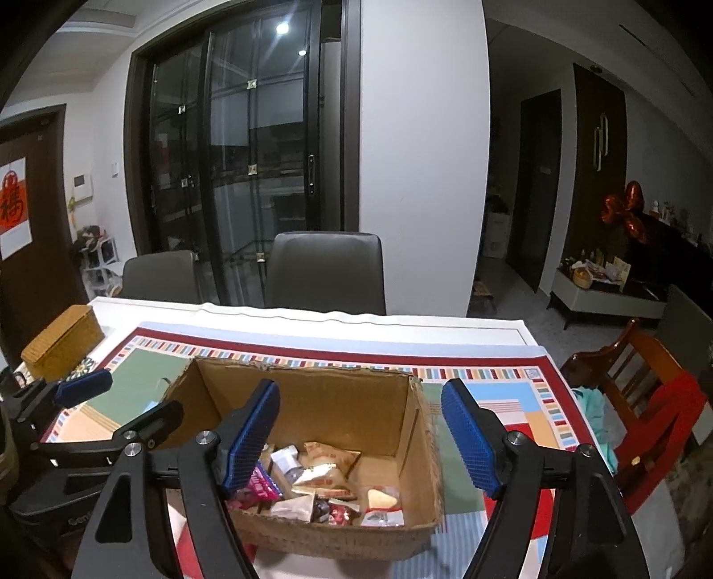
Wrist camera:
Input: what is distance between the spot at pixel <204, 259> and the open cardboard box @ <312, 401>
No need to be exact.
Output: Between the spot at pixel <204, 259> and the open cardboard box @ <312, 401>, the distance is 172 centimetres.
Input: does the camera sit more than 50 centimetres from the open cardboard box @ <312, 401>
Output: No.
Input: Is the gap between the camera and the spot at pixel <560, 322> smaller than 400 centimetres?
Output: Yes.
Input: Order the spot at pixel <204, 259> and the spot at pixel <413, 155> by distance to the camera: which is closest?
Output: Between the spot at pixel <204, 259> and the spot at pixel <413, 155>, the one more in the foreground is the spot at pixel <413, 155>.
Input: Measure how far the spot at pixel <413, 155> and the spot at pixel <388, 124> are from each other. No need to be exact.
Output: The straight-line distance between the spot at pixel <413, 155> and the spot at pixel <388, 124> is 18 centimetres.
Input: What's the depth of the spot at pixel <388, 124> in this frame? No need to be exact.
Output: The depth at the spot at pixel <388, 124> is 100 centimetres.
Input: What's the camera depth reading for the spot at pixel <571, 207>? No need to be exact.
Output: The estimated depth of the spot at pixel <571, 207> from the camera is 166 centimetres.
